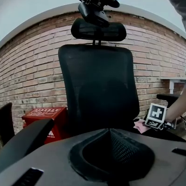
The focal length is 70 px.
What is the depth value of point (x=77, y=60)? Measure in centimetres. Leave out the unit.
44.2
what is distance of point (x=62, y=45) to the camera
Measure in centimetres. Leave out the unit.
62.9
Between point (x=70, y=105) and point (x=136, y=42), which is at greater depth?
point (x=136, y=42)
What is the depth value of point (x=67, y=83)? Measure in centimetres. Leave out the unit.
43.6
Find the real distance, not the image one, between point (x=62, y=45) and point (x=67, y=83). Measure in centimetres. Leave out the unit.
48.9
Point (x=66, y=52) or point (x=162, y=109): which one is farther away from the camera?
point (x=66, y=52)
Now find how far point (x=136, y=42) is from point (x=162, y=109). Measure in centimetres. Leave out the unit.
74.5
